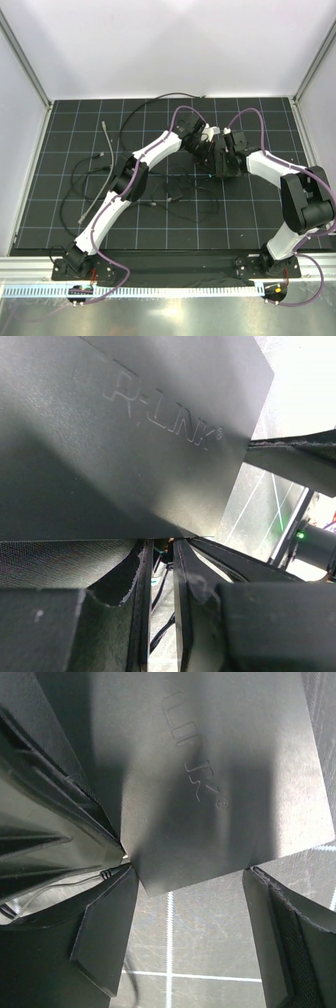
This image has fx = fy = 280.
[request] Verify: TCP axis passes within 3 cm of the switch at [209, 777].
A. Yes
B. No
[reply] B
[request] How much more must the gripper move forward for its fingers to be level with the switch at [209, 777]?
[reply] 2 cm
